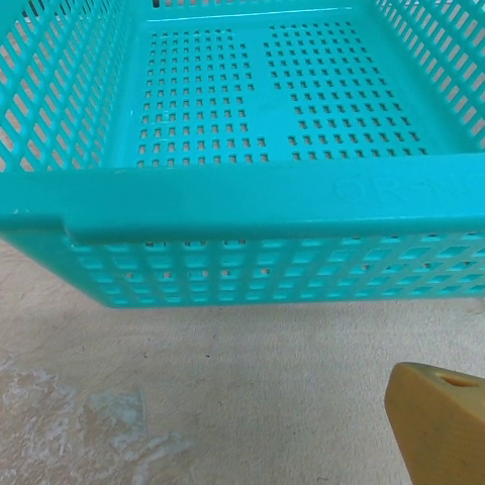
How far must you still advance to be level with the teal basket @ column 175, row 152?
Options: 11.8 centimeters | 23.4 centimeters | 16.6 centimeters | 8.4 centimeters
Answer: 16.6 centimeters
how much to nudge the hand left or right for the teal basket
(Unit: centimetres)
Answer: 0.7 centimeters left.
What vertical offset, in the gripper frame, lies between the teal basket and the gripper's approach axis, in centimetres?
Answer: 1.6 centimeters up.
